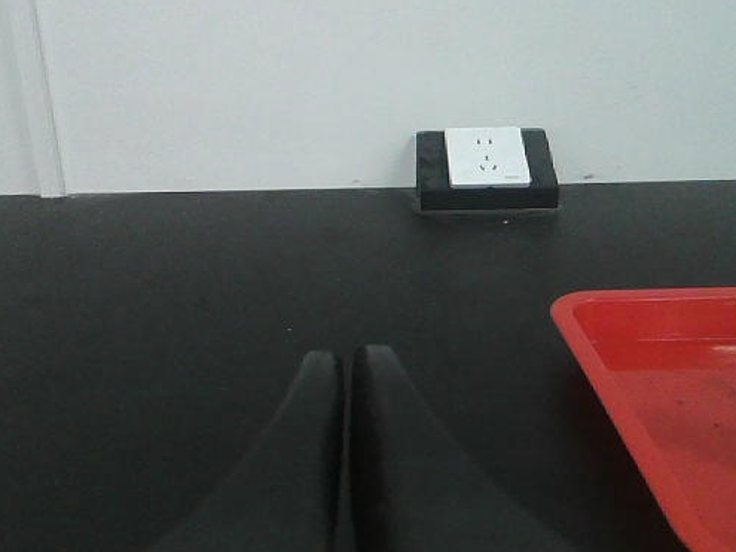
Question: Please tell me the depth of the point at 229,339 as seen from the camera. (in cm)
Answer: 54.2 centimeters, roughly.

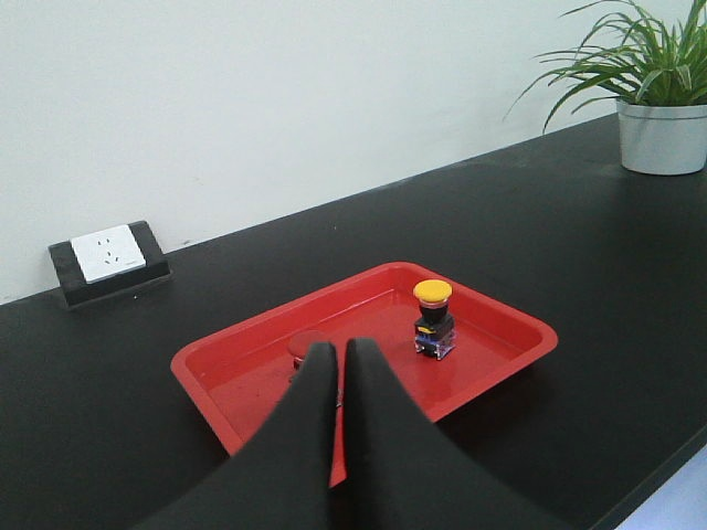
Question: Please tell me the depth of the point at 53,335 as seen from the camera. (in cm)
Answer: 71.4 centimeters, roughly.

